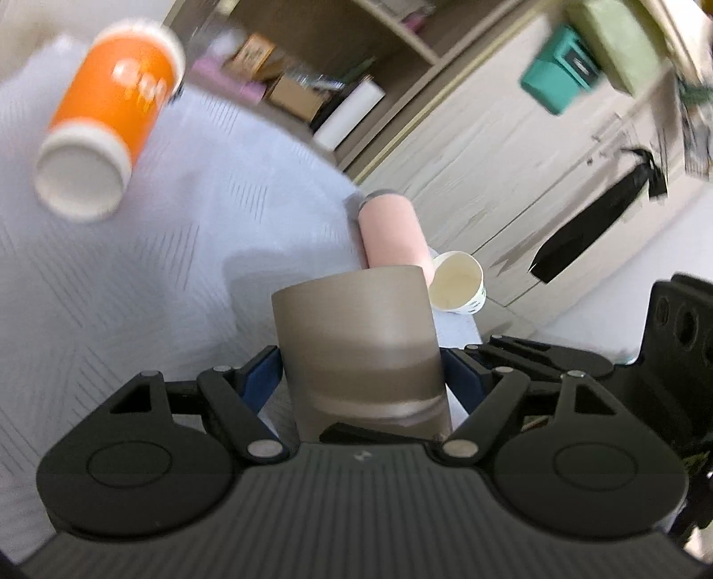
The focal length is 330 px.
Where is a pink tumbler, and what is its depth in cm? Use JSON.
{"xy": [390, 226], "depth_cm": 32.0}
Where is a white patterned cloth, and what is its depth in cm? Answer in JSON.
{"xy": [231, 214], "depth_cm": 23.6}
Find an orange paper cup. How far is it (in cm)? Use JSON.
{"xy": [102, 123], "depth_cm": 11.4}
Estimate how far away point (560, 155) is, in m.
0.653
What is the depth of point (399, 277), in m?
0.133
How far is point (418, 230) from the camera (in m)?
0.328
